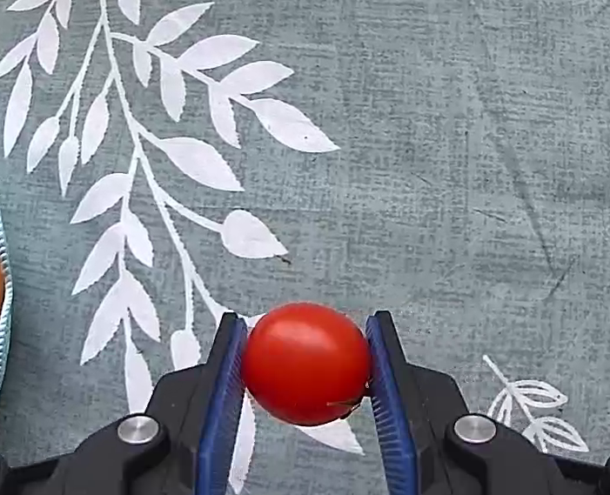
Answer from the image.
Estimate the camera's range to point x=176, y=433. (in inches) Approximately 3 in.
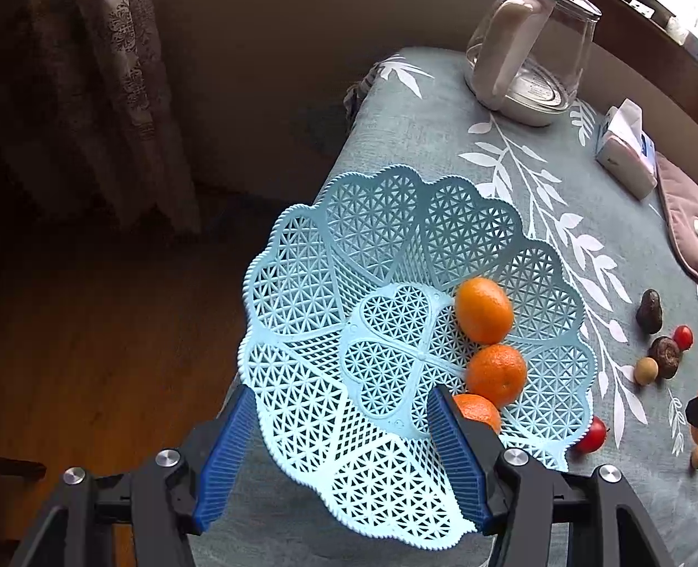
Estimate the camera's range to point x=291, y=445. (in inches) Approximately 5 in.
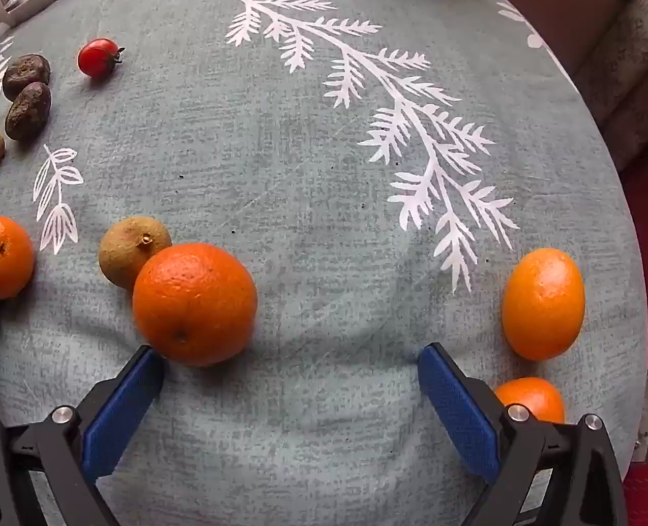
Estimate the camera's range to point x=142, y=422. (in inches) Approximately 4 in.
